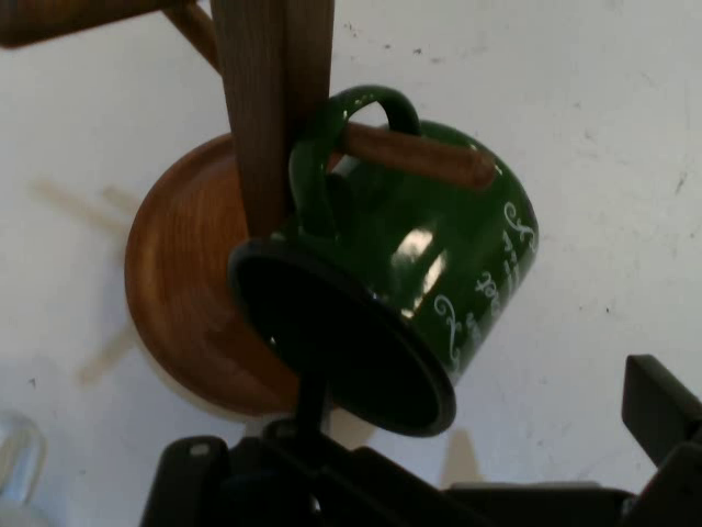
Which has the larger depth value, the point at column 259, row 45 or the point at column 599, row 147? point at column 599, row 147
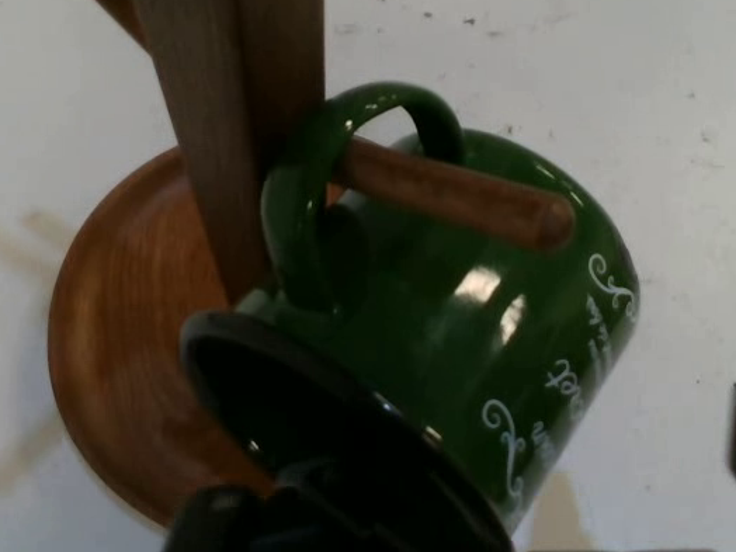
Which has the larger depth value, the point at column 460, row 217 or the point at column 44, row 551? point at column 44, row 551
